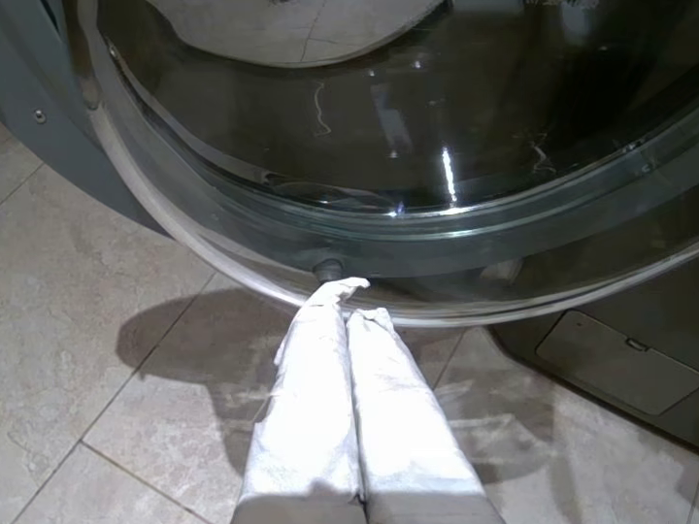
[request] Figure out the length of the small hatch @ (619, 364).
1: 3.1 in
2: 6.3 in
[reply] 2
[request] From the camera, how far is the small hatch @ (619, 364)?
1: 133.7 in
2: 291.5 in
3: 61.4 in
4: 28.2 in
[reply] 4
